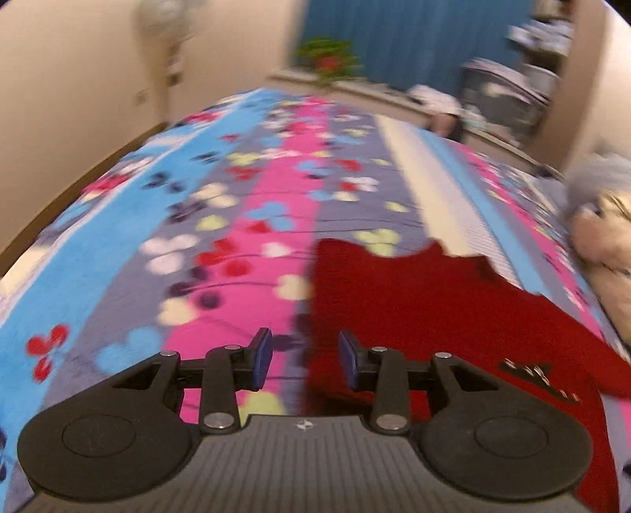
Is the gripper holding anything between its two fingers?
No, nothing

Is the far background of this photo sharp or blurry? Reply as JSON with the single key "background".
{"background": "blurry"}

Tell me the distance from the viewpoint to the spot at pixel (163, 134). Measure in cm.
61.3 cm

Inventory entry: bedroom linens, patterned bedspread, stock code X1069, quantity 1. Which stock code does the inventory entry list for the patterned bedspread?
The stock code listed for the patterned bedspread is X1069.

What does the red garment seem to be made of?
Knitted yarn, such as wool

